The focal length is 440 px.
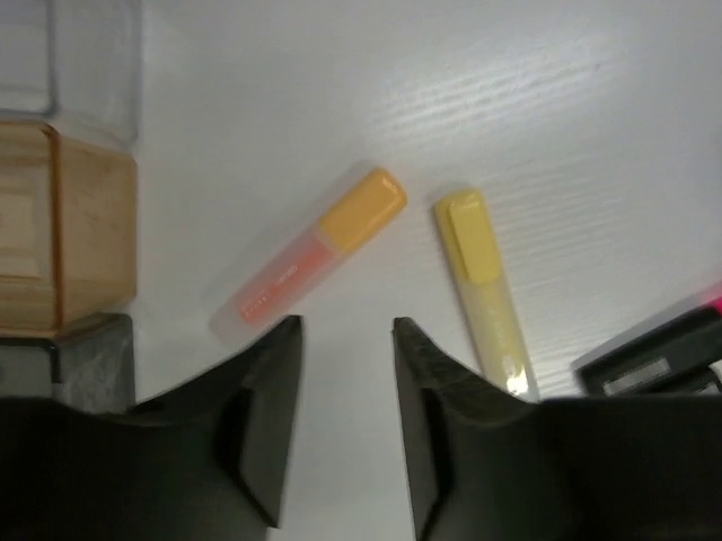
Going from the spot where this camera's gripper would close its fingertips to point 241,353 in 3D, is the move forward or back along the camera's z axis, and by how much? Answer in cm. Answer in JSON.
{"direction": "back", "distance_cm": 4.3}

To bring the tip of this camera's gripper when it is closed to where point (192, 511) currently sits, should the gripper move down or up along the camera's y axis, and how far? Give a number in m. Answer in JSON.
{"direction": "down", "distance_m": 0.017}

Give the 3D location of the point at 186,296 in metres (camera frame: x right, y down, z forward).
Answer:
(-0.093, 0.010, 0.230)

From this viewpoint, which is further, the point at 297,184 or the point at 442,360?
the point at 297,184

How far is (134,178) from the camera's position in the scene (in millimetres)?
222

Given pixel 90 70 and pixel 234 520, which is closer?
pixel 234 520

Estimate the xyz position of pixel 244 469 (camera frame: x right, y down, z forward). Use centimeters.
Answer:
(-2.1, 3.4, 7.8)

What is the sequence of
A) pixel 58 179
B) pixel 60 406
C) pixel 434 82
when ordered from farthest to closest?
pixel 434 82, pixel 58 179, pixel 60 406

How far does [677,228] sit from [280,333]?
211mm

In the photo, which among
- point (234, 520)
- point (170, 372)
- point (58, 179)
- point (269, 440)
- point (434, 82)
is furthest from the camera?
point (170, 372)

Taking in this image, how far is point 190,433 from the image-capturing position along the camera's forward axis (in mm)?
55

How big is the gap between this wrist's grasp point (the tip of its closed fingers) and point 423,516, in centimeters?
7.8

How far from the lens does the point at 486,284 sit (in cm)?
21.4

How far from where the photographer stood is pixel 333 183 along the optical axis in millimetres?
221

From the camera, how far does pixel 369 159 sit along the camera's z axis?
220 millimetres

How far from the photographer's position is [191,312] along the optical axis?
0.231 metres

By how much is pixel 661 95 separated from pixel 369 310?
0.179 m

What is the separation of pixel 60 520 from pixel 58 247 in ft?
0.529

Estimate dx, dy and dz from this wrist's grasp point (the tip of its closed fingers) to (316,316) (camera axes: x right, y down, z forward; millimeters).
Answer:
(-19, 4, 81)

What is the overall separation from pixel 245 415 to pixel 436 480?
0.116 ft

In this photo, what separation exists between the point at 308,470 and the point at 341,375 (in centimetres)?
5.7

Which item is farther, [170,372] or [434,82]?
[170,372]

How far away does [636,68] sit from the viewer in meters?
0.212

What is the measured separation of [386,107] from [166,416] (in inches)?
7.38

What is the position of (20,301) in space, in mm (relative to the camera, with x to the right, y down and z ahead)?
(-134, 10, 170)

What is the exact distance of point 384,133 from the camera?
218 mm

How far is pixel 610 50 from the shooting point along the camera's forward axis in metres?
0.211
